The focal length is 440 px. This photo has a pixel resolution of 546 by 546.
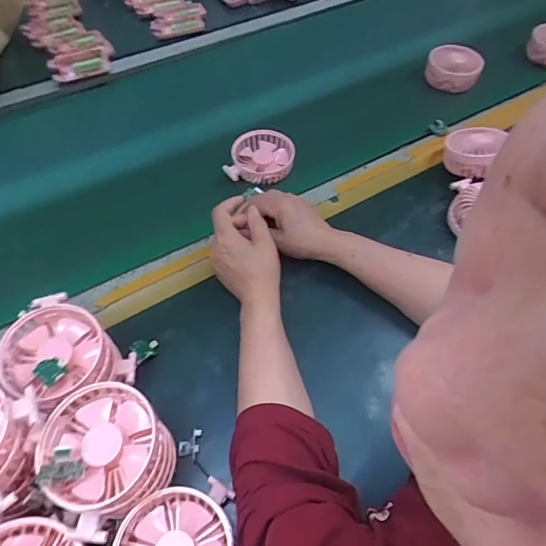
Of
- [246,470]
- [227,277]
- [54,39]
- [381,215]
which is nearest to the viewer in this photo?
[246,470]

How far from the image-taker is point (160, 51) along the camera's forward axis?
80.7 centimetres

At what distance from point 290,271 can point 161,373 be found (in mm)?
194

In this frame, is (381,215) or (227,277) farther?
(381,215)

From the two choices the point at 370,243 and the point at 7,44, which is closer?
the point at 370,243

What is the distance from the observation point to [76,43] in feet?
2.649

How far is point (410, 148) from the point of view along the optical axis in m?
0.675

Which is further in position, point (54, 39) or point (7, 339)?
point (54, 39)

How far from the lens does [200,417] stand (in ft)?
1.541

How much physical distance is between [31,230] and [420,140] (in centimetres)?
58.9

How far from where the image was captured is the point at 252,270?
0.485 meters

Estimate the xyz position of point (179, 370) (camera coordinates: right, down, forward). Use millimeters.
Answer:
(-104, 109, 489)

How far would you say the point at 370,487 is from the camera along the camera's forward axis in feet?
1.456

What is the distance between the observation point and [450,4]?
1012 mm

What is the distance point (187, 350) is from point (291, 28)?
69.3 cm

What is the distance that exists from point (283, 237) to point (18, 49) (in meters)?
0.667

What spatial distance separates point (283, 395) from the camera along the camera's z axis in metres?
0.422

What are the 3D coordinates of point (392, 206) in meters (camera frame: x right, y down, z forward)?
(0.168, -0.093, 0.620)

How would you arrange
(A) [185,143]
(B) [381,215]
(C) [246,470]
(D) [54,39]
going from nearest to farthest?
(C) [246,470] < (B) [381,215] < (A) [185,143] < (D) [54,39]

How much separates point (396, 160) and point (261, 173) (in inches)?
8.11

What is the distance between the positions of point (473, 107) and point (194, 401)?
0.698 metres

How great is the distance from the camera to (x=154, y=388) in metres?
0.480

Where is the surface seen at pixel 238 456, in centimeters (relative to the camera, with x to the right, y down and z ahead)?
(-3.1, 16.7, 40.0)
